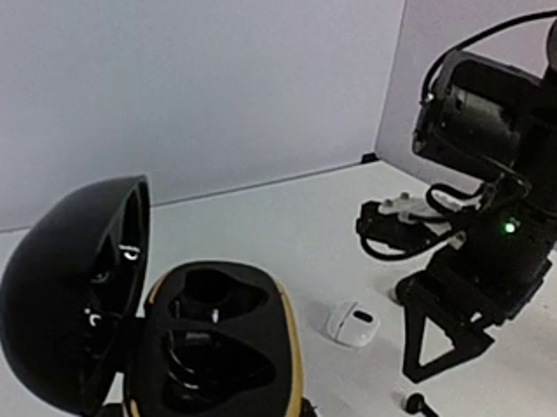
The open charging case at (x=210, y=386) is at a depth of 0.081 meters.
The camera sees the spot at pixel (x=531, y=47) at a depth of 0.805 meters.
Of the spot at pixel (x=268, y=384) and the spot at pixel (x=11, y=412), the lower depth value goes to the spot at pixel (x=268, y=384).
